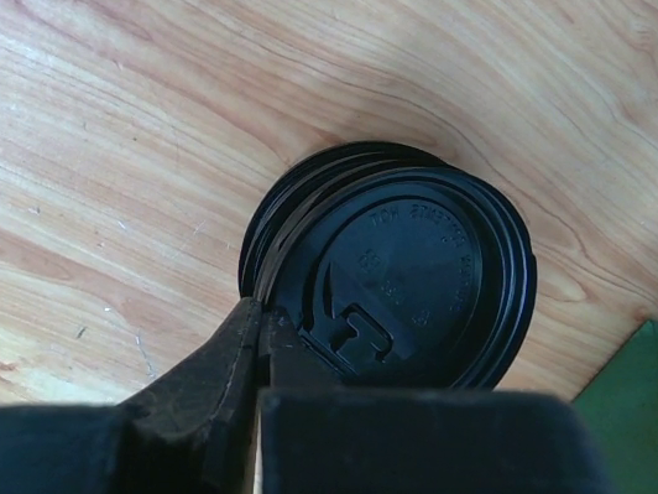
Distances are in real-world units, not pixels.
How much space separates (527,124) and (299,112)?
0.279 feet

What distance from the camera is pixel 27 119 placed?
17.5 cm

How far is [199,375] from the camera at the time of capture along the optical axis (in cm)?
8.9

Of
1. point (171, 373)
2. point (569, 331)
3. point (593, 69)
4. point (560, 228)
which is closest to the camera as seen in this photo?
point (171, 373)

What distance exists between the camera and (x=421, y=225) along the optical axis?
0.560 feet

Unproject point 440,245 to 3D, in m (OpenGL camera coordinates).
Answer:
(0.035, 0.000, -0.174)

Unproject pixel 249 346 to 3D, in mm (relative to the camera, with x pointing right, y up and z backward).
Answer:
(-16, -20, -106)

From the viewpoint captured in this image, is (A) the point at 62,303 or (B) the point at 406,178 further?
(A) the point at 62,303

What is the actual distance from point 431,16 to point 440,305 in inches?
3.78

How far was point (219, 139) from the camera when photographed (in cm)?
18.9

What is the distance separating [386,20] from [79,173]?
0.121m

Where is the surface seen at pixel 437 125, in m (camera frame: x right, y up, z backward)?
(0.039, 0.044, -0.198)

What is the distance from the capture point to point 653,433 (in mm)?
238

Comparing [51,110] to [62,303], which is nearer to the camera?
[51,110]

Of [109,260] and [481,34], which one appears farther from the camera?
[109,260]

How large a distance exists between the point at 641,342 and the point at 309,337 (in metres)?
0.173

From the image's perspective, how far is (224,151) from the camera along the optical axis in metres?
0.191

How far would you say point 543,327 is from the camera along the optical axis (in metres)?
0.252

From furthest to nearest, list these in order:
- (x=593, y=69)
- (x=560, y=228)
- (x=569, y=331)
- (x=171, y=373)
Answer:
(x=569, y=331), (x=560, y=228), (x=593, y=69), (x=171, y=373)

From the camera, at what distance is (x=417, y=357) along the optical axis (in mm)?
181

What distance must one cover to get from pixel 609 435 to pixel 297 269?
187 mm

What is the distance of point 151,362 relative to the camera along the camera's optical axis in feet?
0.760

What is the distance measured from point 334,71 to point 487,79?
2.17 inches
